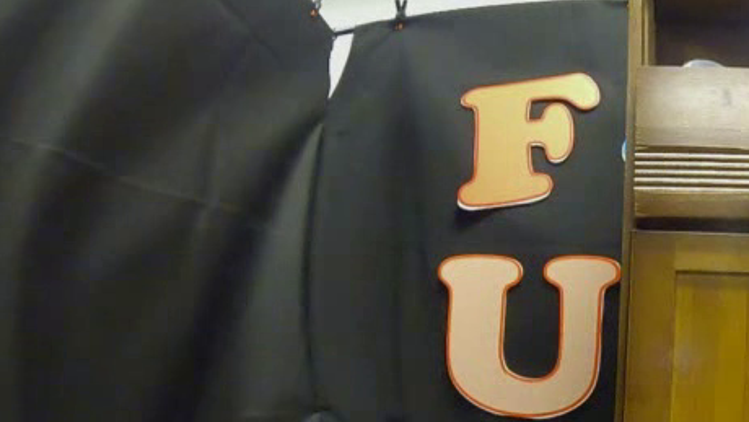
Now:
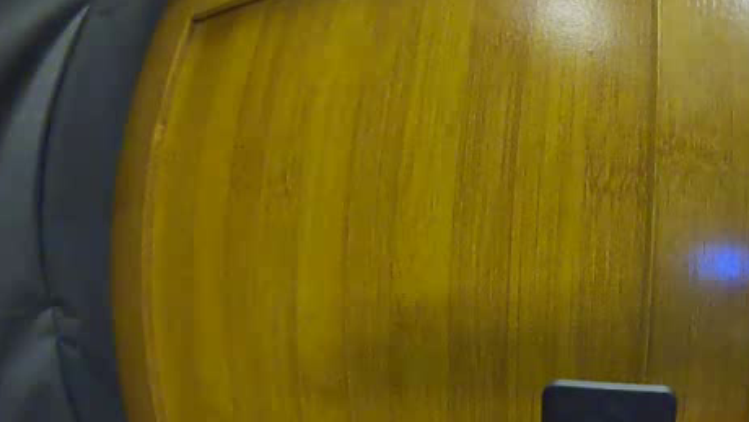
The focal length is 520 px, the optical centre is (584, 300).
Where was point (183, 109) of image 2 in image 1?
[689, 341]
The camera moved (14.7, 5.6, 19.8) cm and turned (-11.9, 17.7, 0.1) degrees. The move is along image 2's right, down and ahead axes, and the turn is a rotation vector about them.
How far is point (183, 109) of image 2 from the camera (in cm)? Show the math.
Same point in image 1: (689, 341)
Lens distortion: too large to triangulate
Depth by eye ≈ 17.4 cm
